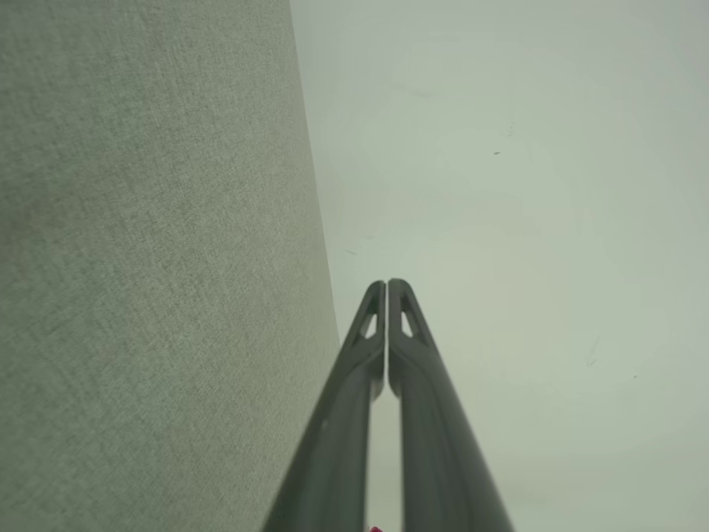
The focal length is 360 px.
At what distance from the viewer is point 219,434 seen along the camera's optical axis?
220 millimetres

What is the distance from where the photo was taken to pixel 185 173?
0.633 feet

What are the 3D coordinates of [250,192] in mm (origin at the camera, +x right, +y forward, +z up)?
(-74, 264, 52)

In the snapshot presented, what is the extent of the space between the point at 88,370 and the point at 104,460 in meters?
0.04

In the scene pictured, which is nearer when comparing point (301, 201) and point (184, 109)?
point (184, 109)

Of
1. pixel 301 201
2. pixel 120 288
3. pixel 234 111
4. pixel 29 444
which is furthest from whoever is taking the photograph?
pixel 301 201

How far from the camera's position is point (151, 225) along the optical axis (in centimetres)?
17.1

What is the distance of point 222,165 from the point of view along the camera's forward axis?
226 millimetres

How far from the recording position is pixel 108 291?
149 millimetres

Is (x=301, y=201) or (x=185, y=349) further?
(x=301, y=201)

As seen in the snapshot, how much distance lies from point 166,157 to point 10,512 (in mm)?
151

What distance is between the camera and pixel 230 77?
0.789ft

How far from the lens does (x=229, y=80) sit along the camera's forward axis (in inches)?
9.39

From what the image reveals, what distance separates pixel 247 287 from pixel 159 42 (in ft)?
0.48

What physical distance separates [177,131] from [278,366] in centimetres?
19.5

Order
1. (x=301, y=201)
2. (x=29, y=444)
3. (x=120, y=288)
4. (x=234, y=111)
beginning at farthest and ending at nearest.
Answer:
1. (x=301, y=201)
2. (x=234, y=111)
3. (x=120, y=288)
4. (x=29, y=444)

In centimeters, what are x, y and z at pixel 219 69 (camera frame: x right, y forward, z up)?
(-8.2, 22.7, 12.1)

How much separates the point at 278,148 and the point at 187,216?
0.479 feet

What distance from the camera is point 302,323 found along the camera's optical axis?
36.7 centimetres

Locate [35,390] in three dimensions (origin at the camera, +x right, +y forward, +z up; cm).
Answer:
(-10.9, 12.3, -4.2)

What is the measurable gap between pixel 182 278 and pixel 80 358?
0.06 m

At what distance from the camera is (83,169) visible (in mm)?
139

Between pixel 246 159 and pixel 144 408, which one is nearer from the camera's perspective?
pixel 144 408
